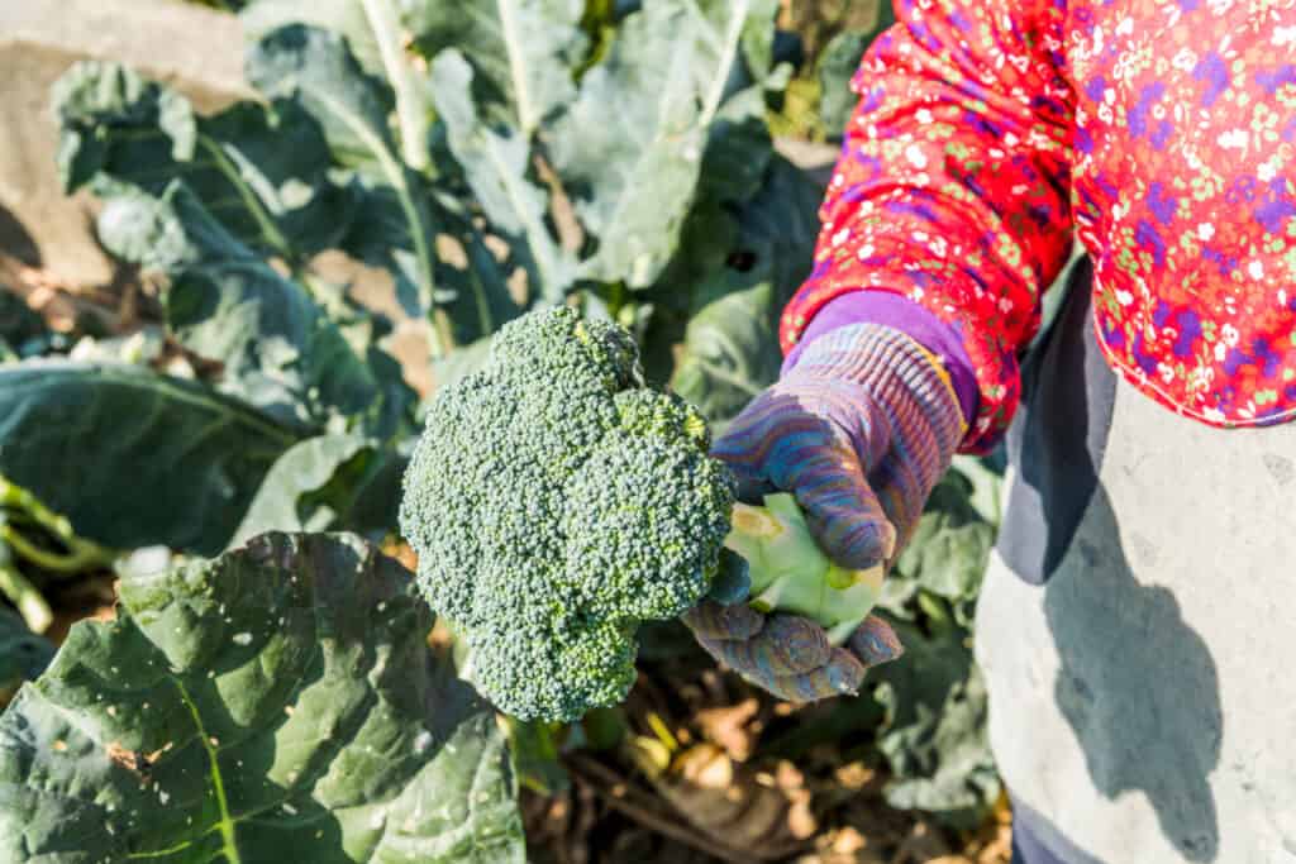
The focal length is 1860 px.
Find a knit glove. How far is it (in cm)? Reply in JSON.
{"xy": [843, 490], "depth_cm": 72.0}
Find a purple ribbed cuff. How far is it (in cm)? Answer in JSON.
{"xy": [905, 324], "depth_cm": 78.9}
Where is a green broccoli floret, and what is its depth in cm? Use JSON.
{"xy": [560, 515], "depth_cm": 69.1}
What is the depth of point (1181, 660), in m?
0.801
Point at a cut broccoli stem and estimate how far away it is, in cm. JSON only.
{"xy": [800, 569], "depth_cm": 71.4}
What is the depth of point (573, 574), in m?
0.689
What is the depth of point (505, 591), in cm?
69.8
